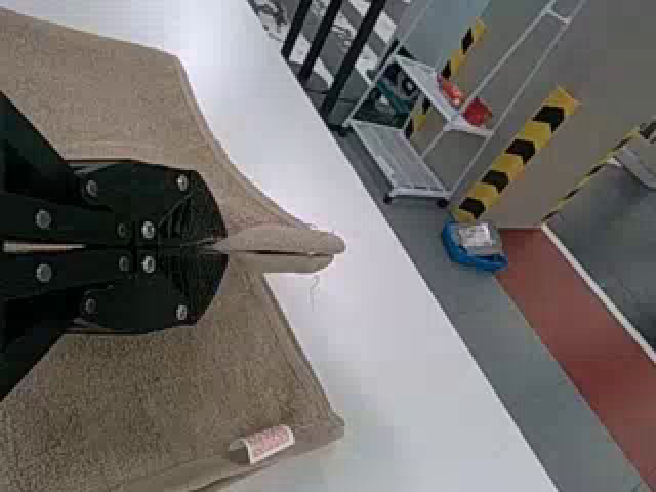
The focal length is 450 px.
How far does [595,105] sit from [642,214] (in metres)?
3.09

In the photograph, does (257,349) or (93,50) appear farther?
(93,50)

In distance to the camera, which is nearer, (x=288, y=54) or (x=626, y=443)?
(x=626, y=443)

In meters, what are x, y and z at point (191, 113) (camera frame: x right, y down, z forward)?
(-0.129, -0.126, 0.439)

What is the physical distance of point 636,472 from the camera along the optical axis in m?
1.57

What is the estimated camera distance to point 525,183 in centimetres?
219.6

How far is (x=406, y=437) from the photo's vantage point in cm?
30.3

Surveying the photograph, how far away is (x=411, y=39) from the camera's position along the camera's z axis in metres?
2.52

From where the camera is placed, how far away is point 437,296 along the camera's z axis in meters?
1.81

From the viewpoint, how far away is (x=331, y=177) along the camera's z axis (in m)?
0.49

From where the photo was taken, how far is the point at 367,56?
317.8 cm

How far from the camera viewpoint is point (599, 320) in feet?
7.39

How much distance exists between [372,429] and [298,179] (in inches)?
10.17

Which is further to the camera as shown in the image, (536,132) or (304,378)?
(536,132)

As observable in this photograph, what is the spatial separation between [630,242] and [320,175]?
383.4cm

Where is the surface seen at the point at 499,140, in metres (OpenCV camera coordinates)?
(0.827, -0.510, 2.068)

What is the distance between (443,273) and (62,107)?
173.9 cm

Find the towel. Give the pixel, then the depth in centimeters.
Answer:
[154,394], 25.5 centimeters
